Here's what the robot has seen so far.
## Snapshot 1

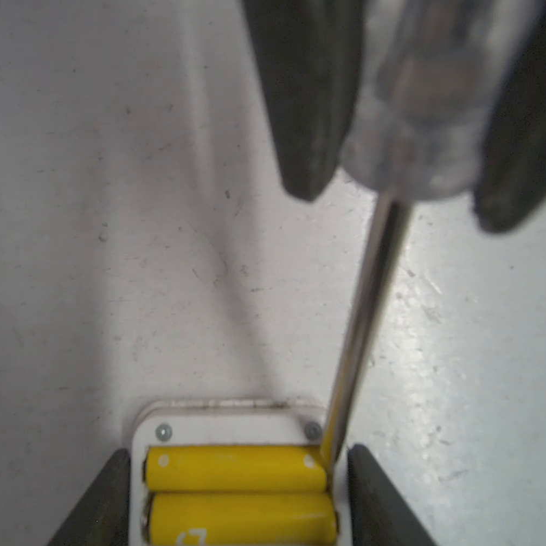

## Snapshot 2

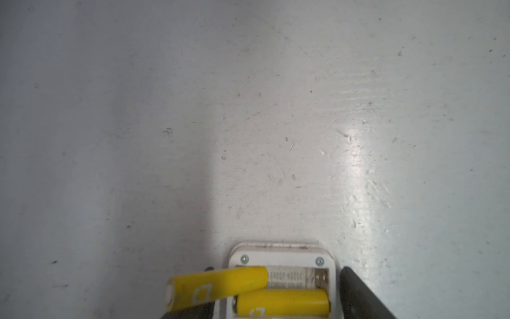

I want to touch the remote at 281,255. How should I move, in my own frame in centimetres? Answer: right: 0.5, then up: 1.3, then forward: 0.2
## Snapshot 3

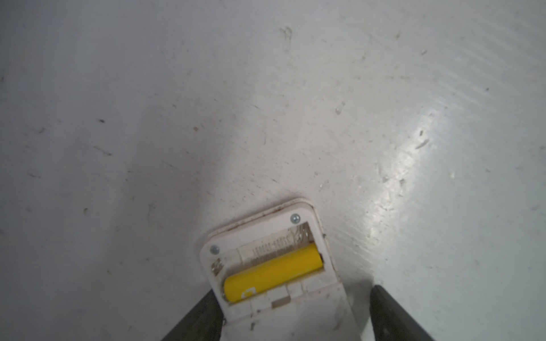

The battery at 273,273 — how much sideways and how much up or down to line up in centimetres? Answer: left: 0.8, then up: 1.9
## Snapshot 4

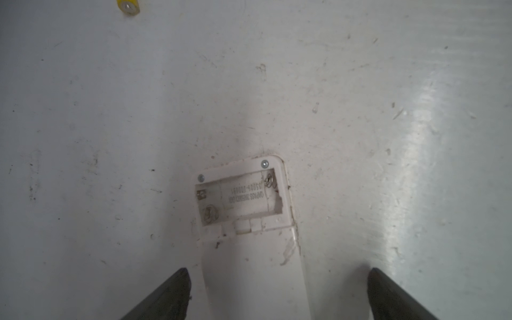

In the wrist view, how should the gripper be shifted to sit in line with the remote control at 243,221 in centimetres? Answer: left: 1.6, then up: 2.2
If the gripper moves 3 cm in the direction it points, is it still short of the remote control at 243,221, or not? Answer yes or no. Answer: no
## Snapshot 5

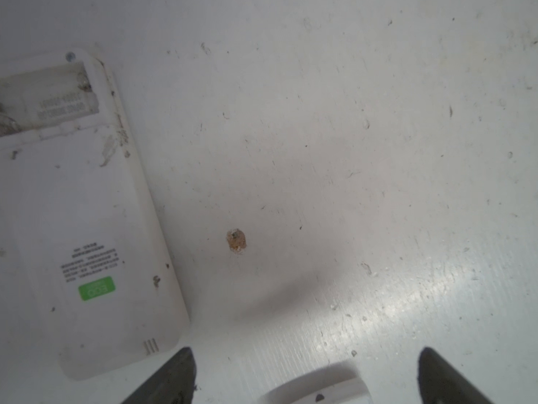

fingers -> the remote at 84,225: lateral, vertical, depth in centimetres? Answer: left: 9.8, then up: 3.6, then forward: 3.9
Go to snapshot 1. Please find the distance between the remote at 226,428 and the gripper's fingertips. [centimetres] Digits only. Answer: 1.0
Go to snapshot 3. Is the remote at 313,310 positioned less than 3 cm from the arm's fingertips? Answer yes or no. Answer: yes
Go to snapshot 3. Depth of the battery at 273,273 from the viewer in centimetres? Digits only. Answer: 8.3
